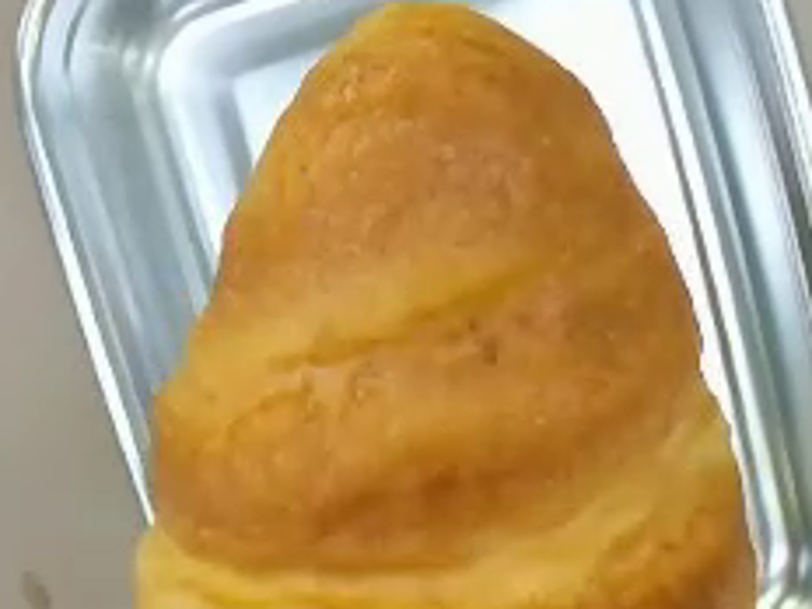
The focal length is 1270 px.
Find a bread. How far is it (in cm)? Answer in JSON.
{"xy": [446, 561], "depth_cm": 10.1}
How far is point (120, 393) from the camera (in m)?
0.218
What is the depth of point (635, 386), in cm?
10.4
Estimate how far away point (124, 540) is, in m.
0.280
